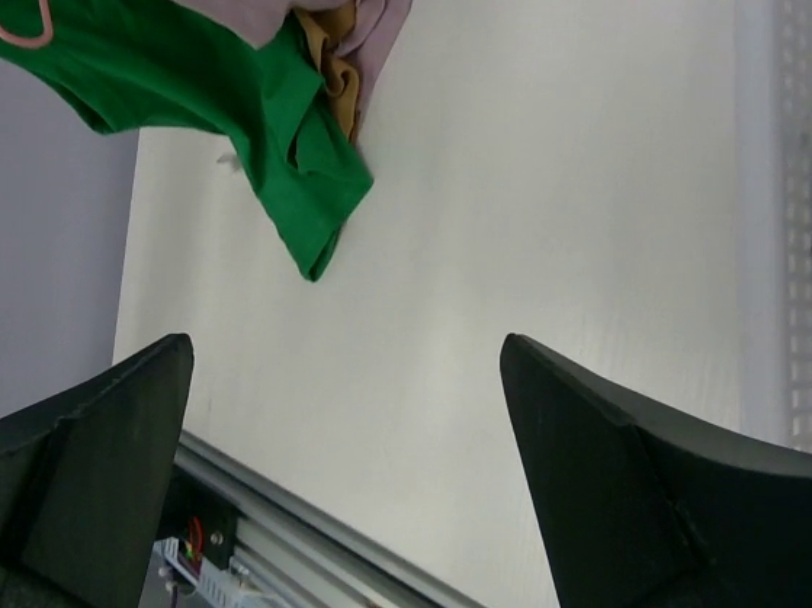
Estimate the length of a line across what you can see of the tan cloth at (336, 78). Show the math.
True size ≈ 11.8 cm
Edges: (325, 10), (346, 135)
Apparent size = √((346 − 325)² + (135 − 10)²) = 127 px
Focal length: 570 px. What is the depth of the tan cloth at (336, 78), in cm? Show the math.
Depth = focal length × true size / apparent size = 570 × 11.8 / 127 = 53.0 cm
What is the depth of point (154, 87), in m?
0.482
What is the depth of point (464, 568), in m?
0.410
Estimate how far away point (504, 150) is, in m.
0.415
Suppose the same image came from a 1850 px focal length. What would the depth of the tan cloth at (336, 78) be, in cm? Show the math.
Depth = focal length × true size / apparent size = 1850 × 11.8 / 127 = 171.9 cm
